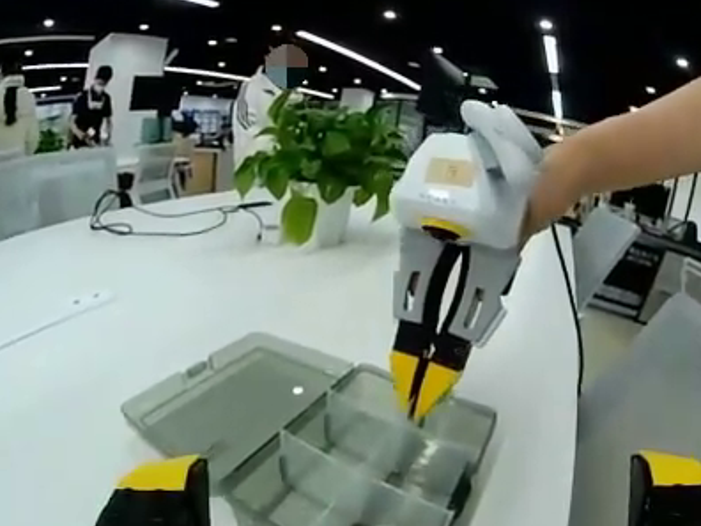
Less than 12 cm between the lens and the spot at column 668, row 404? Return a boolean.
False
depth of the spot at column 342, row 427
26 cm
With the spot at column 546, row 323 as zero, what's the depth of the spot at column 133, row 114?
266 cm
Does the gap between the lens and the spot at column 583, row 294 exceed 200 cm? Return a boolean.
False
